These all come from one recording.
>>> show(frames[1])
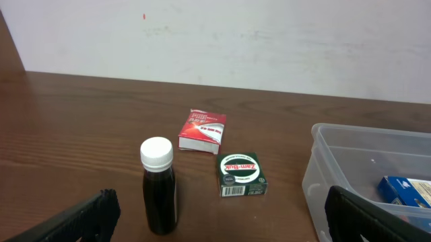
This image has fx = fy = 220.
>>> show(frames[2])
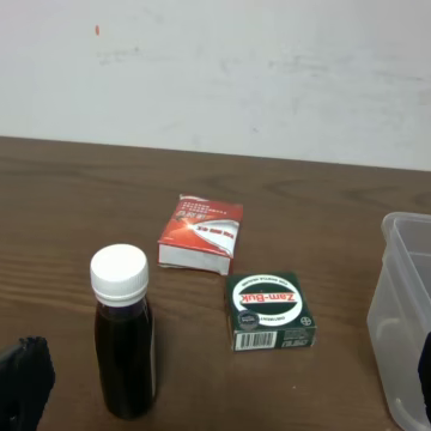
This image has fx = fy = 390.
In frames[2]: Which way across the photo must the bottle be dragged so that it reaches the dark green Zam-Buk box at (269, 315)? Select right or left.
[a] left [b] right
[b]
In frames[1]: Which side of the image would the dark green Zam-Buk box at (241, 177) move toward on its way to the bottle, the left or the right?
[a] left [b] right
[a]
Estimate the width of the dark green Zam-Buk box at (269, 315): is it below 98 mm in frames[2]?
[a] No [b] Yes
[b]
